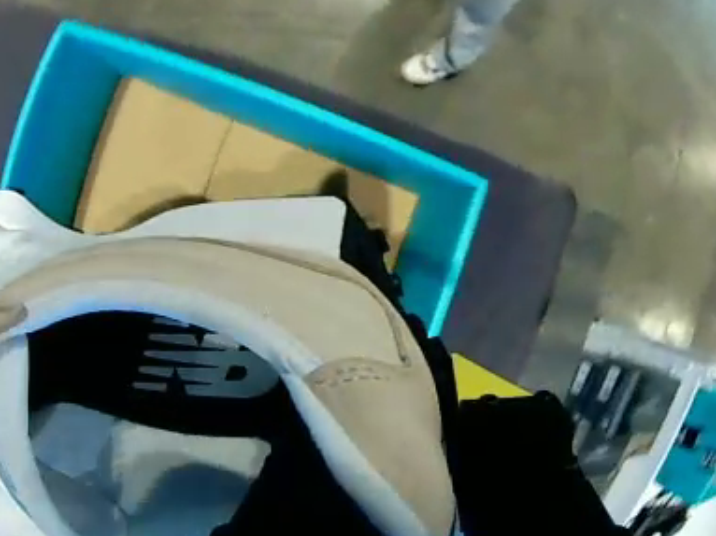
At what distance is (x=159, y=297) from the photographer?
0.075m

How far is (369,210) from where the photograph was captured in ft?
1.315

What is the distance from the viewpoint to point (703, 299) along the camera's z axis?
1615mm

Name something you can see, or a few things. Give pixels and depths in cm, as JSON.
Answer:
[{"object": "shoe", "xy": [174, 297], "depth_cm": 7.6}]

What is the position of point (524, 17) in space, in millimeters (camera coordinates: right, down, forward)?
(602, -937, 1162)

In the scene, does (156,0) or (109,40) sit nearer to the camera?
(109,40)

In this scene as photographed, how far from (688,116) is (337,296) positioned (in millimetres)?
2266

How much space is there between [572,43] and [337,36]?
95.3 centimetres

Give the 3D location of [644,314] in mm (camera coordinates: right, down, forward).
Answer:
(1340, 275, 1516)

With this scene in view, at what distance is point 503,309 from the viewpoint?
1.488ft

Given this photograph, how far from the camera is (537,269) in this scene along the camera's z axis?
0.453m

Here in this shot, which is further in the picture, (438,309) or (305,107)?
(438,309)

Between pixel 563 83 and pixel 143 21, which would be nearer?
pixel 143 21

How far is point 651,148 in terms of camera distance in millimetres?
1363

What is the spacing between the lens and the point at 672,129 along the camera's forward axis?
1.376m

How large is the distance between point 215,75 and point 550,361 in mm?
513

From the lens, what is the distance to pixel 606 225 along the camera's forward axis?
1.534ft

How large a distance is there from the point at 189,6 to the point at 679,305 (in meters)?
2.561
